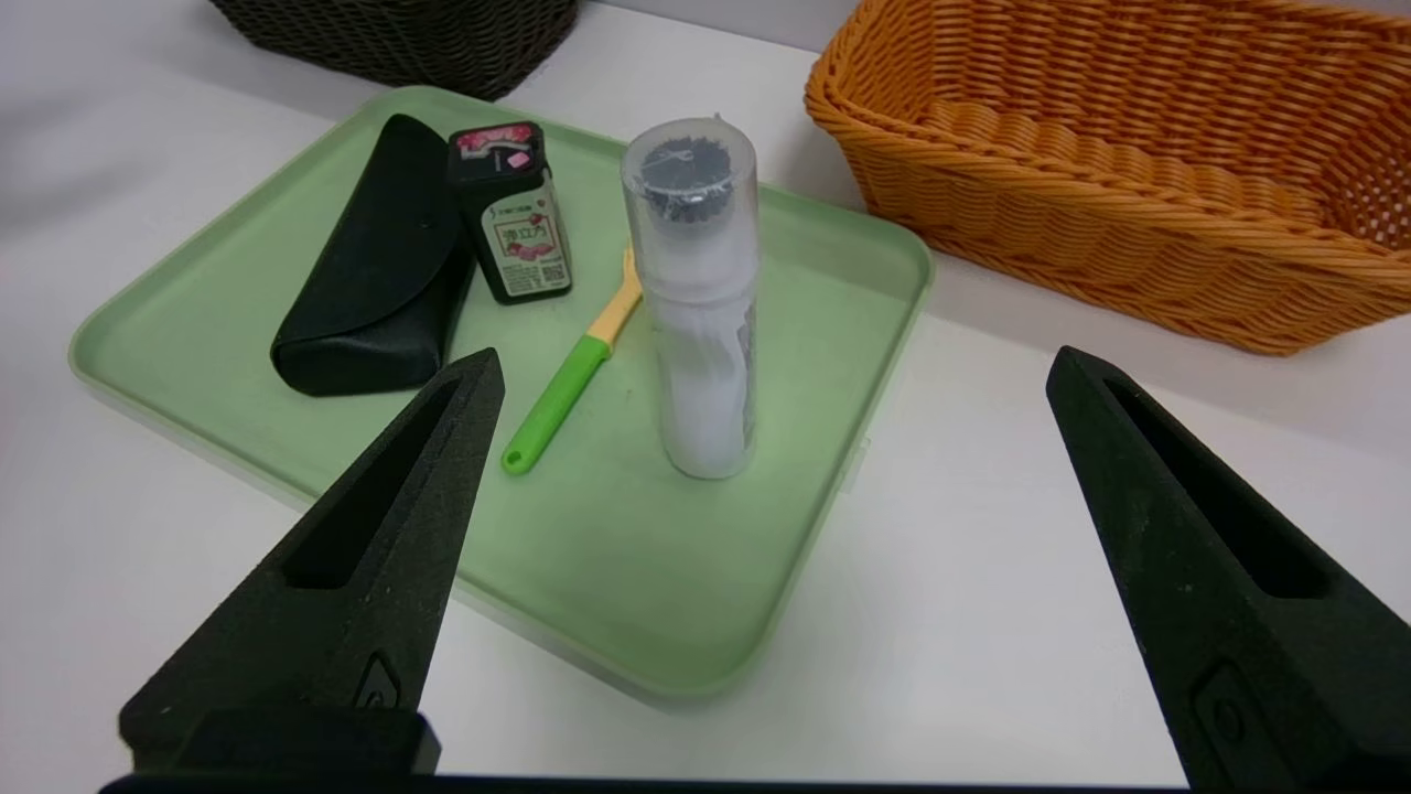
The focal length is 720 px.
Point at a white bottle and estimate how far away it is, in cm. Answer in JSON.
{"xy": [688, 161], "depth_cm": 19.5}
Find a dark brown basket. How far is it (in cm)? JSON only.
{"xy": [463, 45], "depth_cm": 43.3}
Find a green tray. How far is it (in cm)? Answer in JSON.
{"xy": [639, 560], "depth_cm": 29.1}
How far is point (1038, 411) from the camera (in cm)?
32.8
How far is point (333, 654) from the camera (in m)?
0.07
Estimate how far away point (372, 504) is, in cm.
8.7
